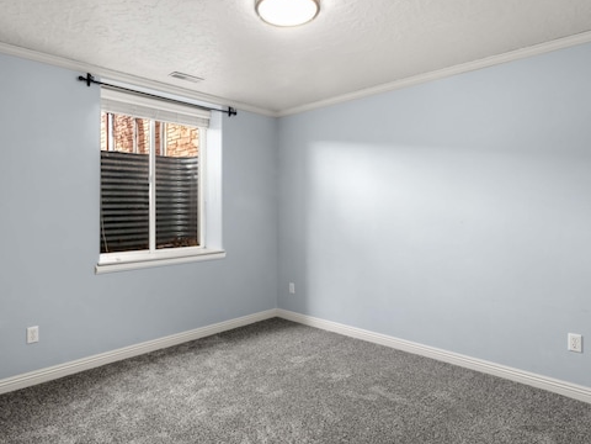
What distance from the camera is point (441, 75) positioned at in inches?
133

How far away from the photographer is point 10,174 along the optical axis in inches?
108

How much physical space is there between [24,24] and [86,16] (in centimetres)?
43

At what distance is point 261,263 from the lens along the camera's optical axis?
454 cm

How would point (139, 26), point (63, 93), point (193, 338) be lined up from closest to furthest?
point (139, 26) → point (63, 93) → point (193, 338)

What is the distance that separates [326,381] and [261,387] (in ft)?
1.58

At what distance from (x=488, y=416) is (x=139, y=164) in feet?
10.8

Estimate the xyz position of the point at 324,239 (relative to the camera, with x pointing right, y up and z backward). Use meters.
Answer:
(0.29, -0.19, -4.24)

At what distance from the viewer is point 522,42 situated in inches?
113

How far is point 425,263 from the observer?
3526mm

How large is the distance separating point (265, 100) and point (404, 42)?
1.70 meters

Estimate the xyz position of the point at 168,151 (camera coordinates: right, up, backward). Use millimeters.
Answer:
(-1241, 684, -3982)

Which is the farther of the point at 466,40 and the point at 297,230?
the point at 297,230

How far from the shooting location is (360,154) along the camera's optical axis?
395 cm

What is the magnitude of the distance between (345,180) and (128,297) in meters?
2.25

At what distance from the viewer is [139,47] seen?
9.18ft

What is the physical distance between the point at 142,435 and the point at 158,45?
242 centimetres

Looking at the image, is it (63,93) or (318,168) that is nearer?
(63,93)

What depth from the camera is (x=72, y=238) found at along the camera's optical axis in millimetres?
3039

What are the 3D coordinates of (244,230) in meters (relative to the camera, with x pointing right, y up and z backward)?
(-0.55, -0.09, -4.36)

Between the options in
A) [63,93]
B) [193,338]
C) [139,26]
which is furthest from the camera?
[193,338]

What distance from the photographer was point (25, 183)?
280 cm

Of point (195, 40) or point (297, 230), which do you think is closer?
point (195, 40)
